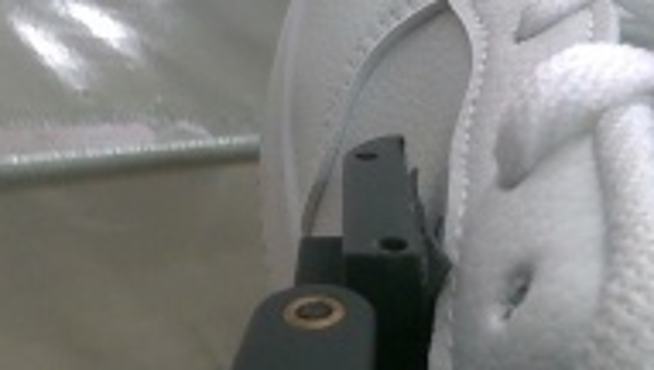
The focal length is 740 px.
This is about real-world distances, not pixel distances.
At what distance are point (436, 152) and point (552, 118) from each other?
29 millimetres

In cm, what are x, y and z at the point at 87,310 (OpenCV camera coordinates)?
(-13.1, 6.9, 41.8)

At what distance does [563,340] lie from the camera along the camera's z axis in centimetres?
6.7

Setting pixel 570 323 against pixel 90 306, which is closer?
pixel 570 323

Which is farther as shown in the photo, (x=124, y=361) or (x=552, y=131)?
(x=124, y=361)

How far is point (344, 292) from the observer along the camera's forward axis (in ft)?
0.26

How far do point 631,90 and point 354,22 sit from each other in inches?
2.84

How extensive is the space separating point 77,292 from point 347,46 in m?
0.33

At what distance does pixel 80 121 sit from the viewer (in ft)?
1.79

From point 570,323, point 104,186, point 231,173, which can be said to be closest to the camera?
point 570,323

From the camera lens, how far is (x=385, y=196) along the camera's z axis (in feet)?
0.32

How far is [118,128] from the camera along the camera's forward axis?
1.851ft

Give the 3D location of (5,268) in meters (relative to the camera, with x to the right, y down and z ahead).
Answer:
(-0.175, 0.046, 0.418)

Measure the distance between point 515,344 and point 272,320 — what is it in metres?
0.03

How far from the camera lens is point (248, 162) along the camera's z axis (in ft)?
2.00

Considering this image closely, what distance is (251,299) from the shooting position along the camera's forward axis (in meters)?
0.48

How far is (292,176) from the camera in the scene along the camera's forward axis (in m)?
0.15

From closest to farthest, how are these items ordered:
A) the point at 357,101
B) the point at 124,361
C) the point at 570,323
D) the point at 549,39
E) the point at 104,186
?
the point at 570,323, the point at 549,39, the point at 357,101, the point at 124,361, the point at 104,186

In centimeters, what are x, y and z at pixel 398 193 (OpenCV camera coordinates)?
(1.0, 0.1, 9.7)

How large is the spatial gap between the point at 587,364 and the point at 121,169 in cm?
49.7

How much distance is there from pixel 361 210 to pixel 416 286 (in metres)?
0.01

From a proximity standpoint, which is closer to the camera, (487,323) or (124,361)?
(487,323)

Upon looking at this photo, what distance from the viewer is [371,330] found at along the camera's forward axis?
2.93 inches
